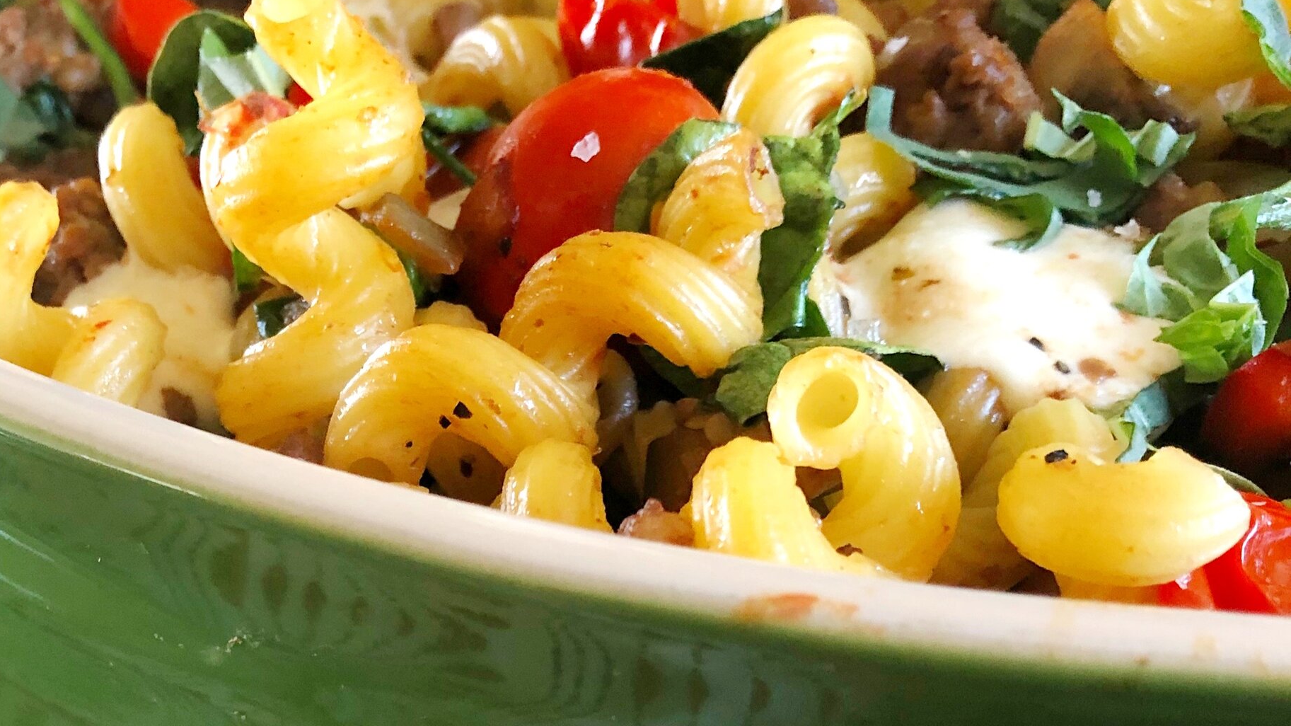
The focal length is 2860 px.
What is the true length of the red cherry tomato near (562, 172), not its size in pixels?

2.7 centimetres

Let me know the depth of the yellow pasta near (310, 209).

24.4 centimetres

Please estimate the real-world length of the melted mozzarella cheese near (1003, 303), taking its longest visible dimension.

3.3 centimetres

